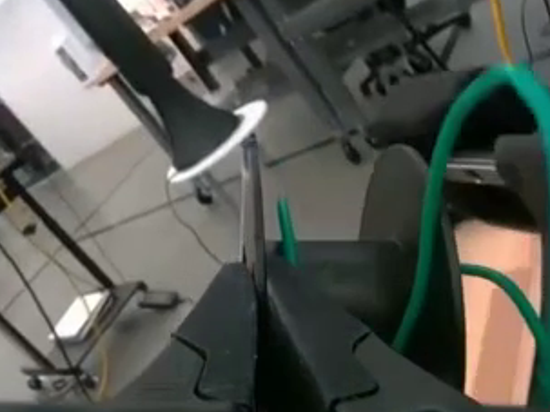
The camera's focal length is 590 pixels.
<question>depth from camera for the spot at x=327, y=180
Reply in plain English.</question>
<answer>That's 270 cm.</answer>
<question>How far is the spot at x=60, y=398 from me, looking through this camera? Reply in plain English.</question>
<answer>258 cm from the camera.</answer>
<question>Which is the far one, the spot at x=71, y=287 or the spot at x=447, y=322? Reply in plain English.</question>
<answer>The spot at x=71, y=287 is deeper.</answer>
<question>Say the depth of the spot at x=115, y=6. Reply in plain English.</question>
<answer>It's 162 cm away.</answer>
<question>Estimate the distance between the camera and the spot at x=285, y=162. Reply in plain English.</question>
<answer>Around 318 cm.</answer>
